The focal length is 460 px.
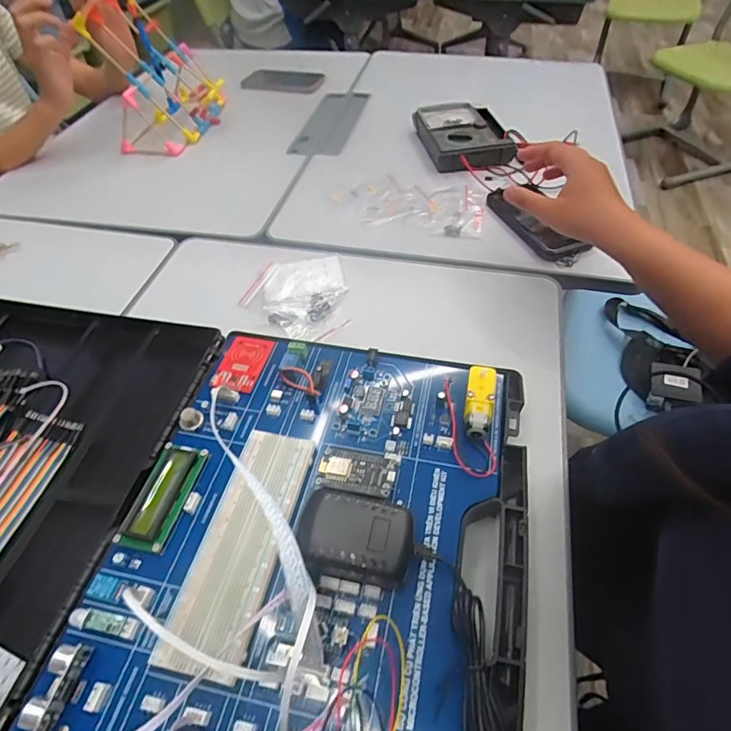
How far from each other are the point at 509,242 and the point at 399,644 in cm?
47.0

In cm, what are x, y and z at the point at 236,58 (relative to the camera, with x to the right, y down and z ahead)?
(-28.8, -69.0, 102.9)

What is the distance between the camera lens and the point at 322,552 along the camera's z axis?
29.8cm

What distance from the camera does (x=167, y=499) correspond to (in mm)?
352

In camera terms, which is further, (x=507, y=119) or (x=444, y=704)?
(x=507, y=119)

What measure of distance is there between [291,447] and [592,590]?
32.4 cm

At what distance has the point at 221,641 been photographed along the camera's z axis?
29.2cm

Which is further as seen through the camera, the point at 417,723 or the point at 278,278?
the point at 278,278

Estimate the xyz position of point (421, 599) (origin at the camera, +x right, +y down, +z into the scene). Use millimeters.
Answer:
(38, 157, 308)

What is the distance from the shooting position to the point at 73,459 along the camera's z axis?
416 mm

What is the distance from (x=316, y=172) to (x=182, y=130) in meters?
0.255

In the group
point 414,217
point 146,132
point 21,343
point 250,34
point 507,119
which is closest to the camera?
point 21,343

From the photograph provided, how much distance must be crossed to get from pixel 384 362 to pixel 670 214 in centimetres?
137.5

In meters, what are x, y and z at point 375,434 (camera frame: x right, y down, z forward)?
(0.009, 0.058, 0.384)

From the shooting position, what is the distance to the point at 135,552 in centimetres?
33.6

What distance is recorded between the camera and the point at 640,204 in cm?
133.0

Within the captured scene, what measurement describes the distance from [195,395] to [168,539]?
0.126m

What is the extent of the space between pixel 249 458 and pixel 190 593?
3.93 inches

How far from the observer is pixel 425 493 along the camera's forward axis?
35.2 centimetres

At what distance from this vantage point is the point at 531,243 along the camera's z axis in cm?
55.7

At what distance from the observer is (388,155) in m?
0.750

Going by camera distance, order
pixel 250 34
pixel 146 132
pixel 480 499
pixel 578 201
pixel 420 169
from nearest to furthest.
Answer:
pixel 480 499 < pixel 578 201 < pixel 420 169 < pixel 146 132 < pixel 250 34

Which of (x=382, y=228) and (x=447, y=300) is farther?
(x=382, y=228)
